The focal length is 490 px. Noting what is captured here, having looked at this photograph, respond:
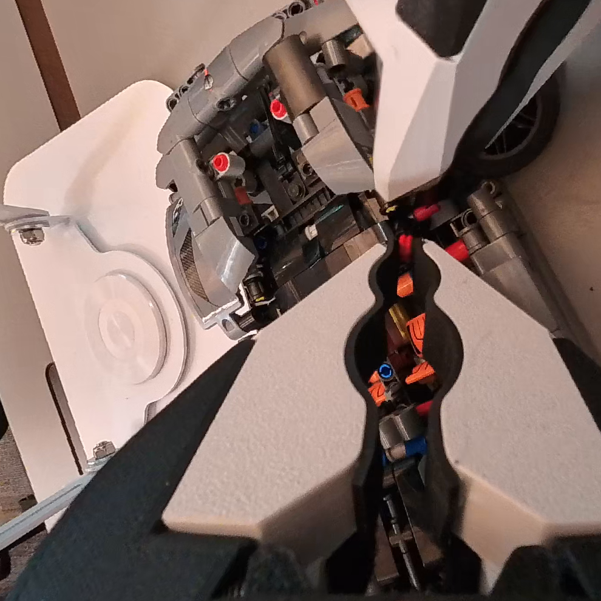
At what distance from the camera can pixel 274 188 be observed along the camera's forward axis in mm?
189

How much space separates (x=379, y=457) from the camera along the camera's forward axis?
0.253ft

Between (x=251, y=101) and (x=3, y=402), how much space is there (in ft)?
1.059

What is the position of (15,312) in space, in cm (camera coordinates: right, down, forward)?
(-17.9, 0.7, 37.6)

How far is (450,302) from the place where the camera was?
100 millimetres

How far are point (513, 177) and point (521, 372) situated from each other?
0.110 metres

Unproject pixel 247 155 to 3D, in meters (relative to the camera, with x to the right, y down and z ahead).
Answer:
(-0.017, -0.057, 0.198)

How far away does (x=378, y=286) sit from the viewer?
0.112 m

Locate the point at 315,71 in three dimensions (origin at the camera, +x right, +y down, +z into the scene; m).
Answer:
(0.007, -0.072, 0.154)

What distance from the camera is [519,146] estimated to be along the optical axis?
0.488 feet

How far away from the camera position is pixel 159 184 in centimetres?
22.0

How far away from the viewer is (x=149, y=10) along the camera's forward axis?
10.04 inches

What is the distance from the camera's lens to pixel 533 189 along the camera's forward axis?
0.529ft

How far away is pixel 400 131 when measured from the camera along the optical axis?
0.355 ft
